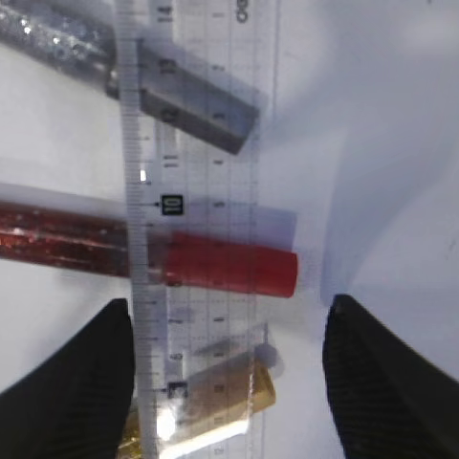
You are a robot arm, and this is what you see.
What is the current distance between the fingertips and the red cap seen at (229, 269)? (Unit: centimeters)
1.2 cm.
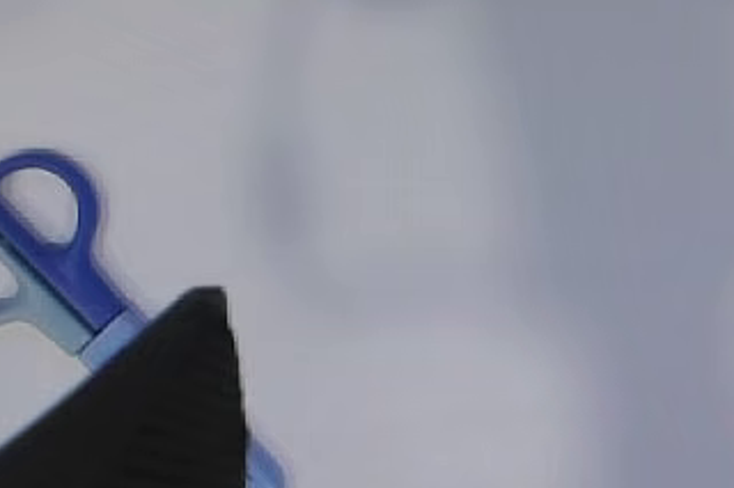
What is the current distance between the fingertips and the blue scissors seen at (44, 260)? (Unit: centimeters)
23.5 cm.
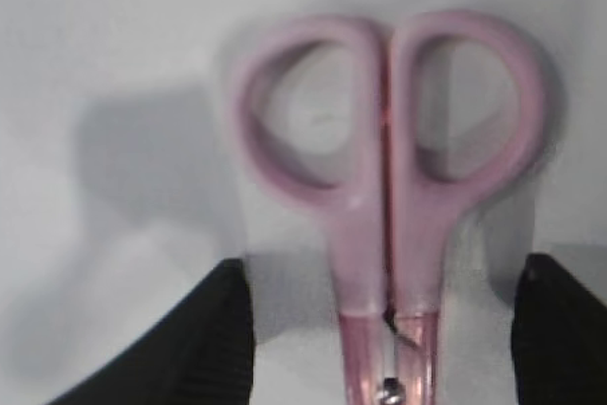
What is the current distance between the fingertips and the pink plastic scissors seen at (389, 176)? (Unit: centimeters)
1.9 cm.
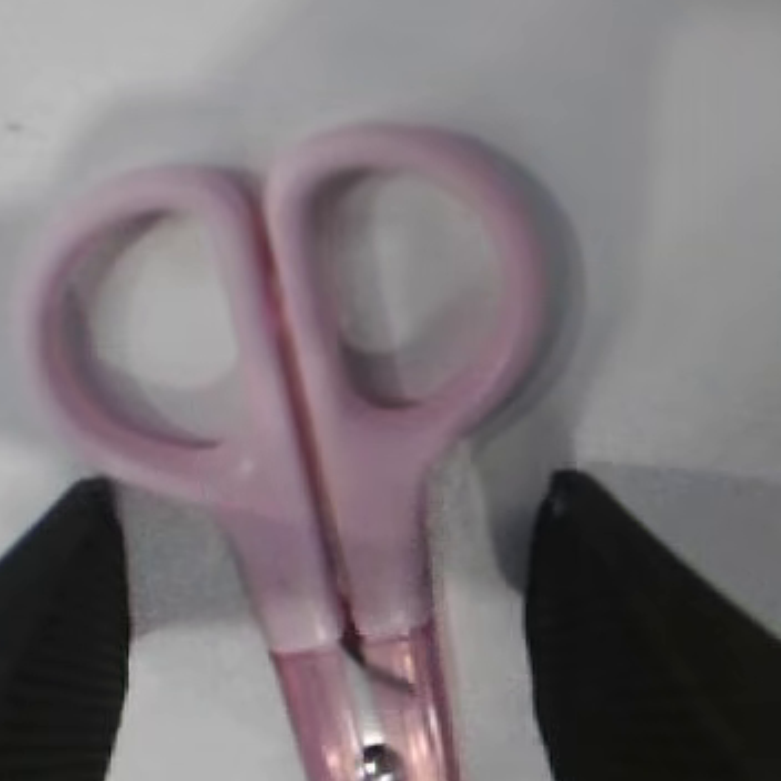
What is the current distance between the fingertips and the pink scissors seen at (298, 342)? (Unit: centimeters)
2.1 cm.
